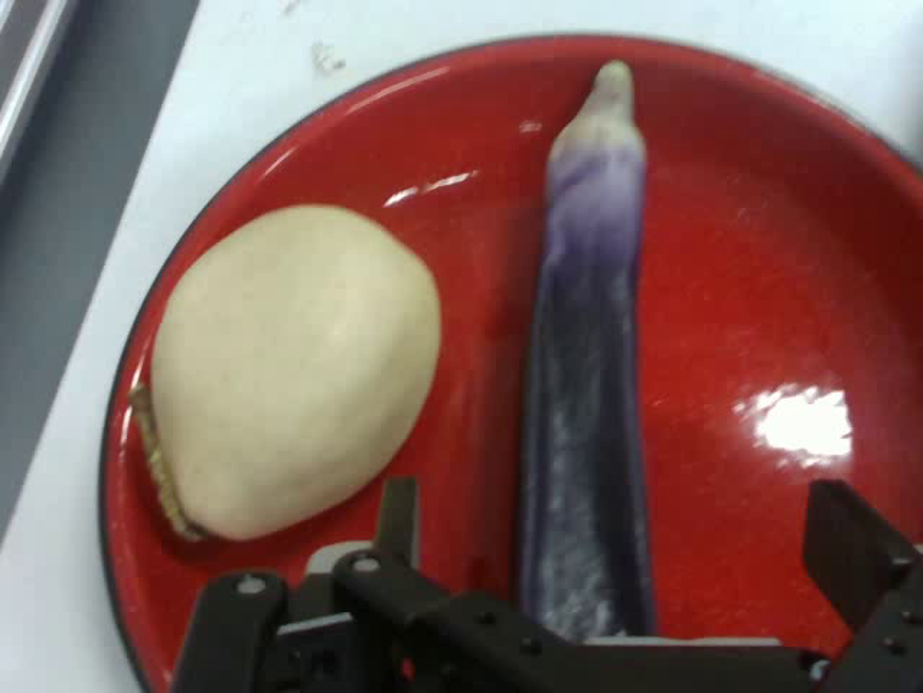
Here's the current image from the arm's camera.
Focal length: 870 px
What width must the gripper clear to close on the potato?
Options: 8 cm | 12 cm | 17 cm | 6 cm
8 cm
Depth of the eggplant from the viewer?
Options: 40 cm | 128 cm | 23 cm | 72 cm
23 cm
